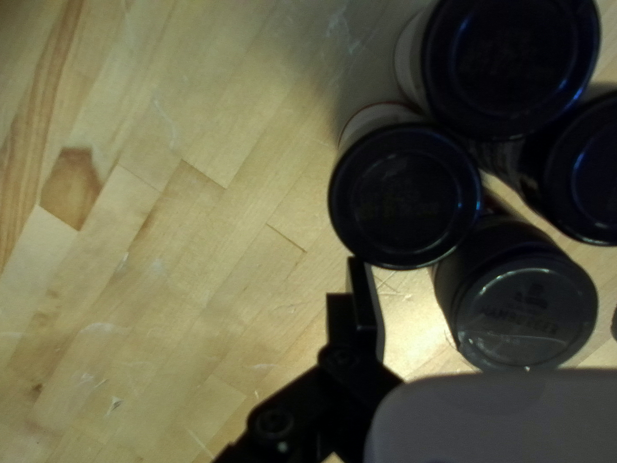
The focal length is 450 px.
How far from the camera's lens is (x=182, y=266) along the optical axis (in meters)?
0.27

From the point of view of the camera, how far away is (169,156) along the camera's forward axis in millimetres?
243

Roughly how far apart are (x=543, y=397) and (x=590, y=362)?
0.768 ft

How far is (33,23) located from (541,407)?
0.27 meters

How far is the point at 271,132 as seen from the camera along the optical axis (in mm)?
234

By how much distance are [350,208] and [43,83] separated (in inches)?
7.66

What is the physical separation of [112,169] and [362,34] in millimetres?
149

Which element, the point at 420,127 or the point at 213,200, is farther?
the point at 213,200

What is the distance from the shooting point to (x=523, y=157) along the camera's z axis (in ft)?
0.46

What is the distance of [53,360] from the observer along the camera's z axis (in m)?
0.30

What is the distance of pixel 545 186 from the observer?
12.8cm

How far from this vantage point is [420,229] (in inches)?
5.16

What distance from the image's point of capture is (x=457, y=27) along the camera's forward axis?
11.5 cm

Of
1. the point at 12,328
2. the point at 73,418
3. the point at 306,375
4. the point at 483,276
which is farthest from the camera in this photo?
the point at 73,418

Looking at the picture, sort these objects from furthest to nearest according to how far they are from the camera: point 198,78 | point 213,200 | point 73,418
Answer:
point 73,418
point 213,200
point 198,78

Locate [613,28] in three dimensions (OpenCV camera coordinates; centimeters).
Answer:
(13.9, -9.2, 20.5)

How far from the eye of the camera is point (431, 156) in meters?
0.13

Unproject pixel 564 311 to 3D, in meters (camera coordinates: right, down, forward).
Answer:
(0.076, 0.024, 0.132)

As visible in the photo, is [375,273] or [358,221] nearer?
[358,221]

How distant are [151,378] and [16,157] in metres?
0.16

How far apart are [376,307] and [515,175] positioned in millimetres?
68

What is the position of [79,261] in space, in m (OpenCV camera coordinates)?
(-0.137, 0.018, 0.269)

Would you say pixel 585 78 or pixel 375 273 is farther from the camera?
pixel 375 273
